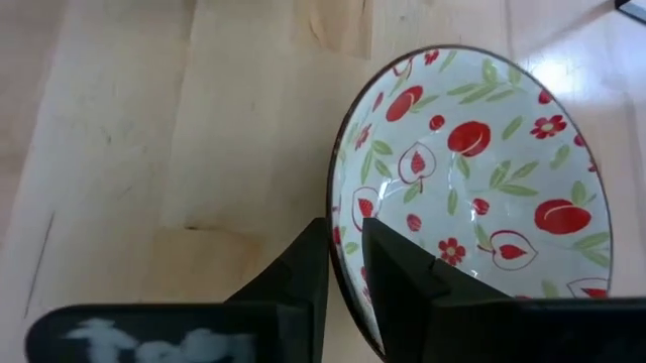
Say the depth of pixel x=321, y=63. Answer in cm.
16.1 centimetres
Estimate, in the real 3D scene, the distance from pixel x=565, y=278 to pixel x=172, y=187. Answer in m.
0.160 metres
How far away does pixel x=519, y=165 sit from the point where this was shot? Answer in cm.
14.5 centimetres
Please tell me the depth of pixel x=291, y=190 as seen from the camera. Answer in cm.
14.5 centimetres
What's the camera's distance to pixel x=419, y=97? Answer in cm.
12.6 centimetres
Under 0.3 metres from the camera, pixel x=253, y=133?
yes
